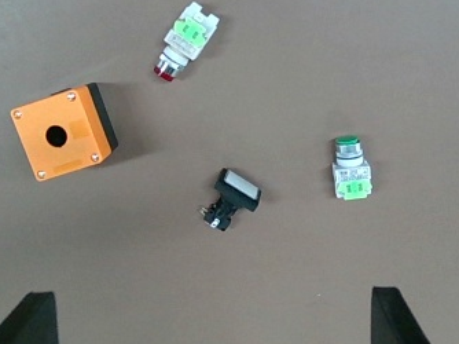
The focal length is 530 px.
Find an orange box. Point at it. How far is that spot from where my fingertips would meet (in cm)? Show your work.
Where the fingertips would meet: at (218, 301), depth ≈ 16.4 cm
Orange box: at (65, 128), depth ≈ 52.1 cm
Ahead = object depth - fingertip depth = 52.1 - 16.4 = 35.7 cm
Right of the fingertips ≈ -17.2 cm
Down from the fingertips ≈ -3.4 cm
Total distance = √(ahead² + right² + down²) = √(35.7² + (-17.2)² + (-3.4)²) = 39.8 cm
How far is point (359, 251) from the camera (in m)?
0.599
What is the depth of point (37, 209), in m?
0.599
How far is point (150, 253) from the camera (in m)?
0.605
